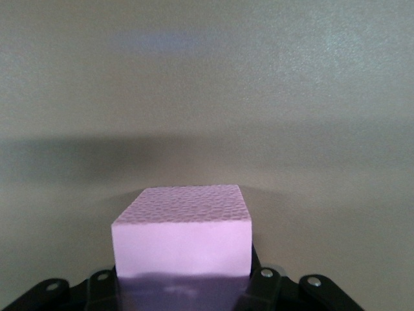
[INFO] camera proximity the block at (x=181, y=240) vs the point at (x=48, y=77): the block at (x=181, y=240)
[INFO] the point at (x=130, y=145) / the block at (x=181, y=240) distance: 0.074 metres
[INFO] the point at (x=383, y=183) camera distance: 0.159 metres
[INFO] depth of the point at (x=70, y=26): 0.141 metres
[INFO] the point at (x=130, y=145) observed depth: 0.153 metres
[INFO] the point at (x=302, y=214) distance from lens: 0.163 metres
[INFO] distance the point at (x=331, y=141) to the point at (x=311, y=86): 0.036 metres
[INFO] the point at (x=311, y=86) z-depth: 0.147 metres
